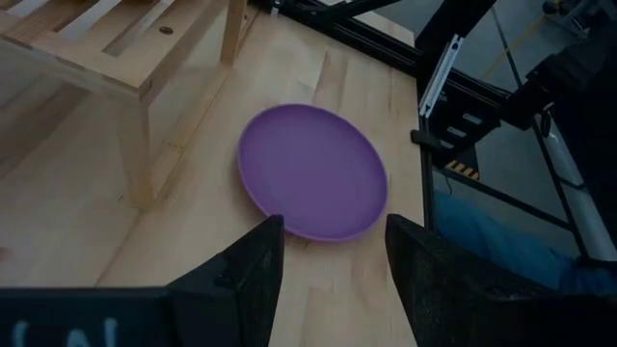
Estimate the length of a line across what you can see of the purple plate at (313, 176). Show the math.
Actual span ~ 19.8 cm
Edges: (249, 123), (375, 221)
Apparent span = sqrt((375 - 249)**2 + (221 - 123)**2) = 160 px
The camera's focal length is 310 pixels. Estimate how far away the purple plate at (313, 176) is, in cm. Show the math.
Distance from the camera = focal length * actual span / apparent span = 310 * 19.8 / 160 = 38.4 cm
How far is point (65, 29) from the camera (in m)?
0.189
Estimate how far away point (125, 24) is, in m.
0.202
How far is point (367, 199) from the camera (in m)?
0.408
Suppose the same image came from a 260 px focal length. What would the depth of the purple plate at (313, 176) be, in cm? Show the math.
Distance from the camera = focal length * actual span / apparent span = 260 * 19.8 / 160 = 32.2 cm
